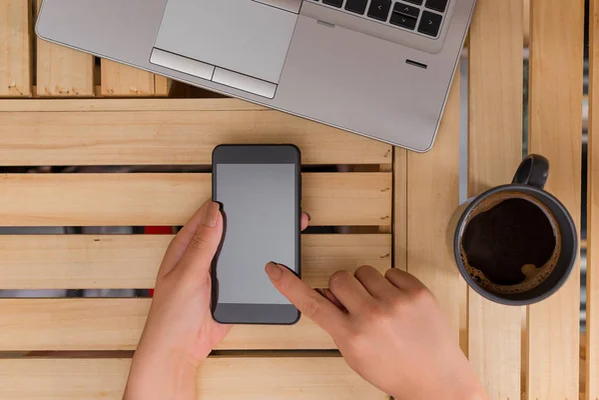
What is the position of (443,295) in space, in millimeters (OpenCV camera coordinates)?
(163, 108, 545)

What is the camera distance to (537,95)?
535mm

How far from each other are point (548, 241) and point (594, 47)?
9.0 inches

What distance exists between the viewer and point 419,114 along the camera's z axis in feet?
1.66

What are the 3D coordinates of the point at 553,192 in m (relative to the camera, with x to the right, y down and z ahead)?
(0.28, -0.01, 0.54)

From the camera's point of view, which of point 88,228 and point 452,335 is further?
point 88,228

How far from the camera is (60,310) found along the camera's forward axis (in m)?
0.57

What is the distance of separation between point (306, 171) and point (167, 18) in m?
0.23

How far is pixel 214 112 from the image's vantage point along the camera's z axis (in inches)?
22.0

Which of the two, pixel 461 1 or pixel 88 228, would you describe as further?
pixel 88 228

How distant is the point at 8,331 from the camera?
22.5 inches

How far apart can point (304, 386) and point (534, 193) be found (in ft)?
1.08

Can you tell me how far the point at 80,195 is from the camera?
0.57 m

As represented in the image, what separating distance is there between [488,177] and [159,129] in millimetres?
380

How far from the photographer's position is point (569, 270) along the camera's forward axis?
44cm

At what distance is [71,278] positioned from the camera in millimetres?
569

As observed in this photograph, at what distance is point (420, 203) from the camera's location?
1.80ft

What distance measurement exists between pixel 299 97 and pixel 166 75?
0.48 ft

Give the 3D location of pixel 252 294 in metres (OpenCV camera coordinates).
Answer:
(-0.05, 0.11, 0.55)

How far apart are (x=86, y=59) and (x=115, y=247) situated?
8.8 inches
